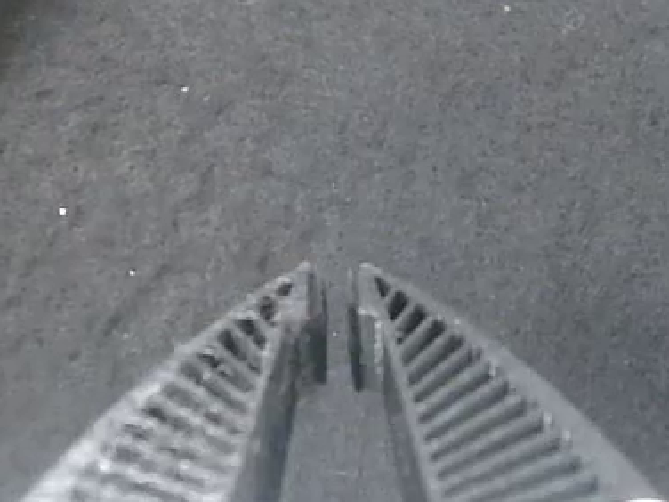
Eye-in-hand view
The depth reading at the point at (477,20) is 21.8 cm.
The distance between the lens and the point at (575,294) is 18.7 cm.
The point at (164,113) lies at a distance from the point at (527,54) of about 9.9 cm.
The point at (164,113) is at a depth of 21.7 cm.
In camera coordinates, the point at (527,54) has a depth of 21.2 cm.
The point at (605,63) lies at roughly 20.8 cm from the camera.
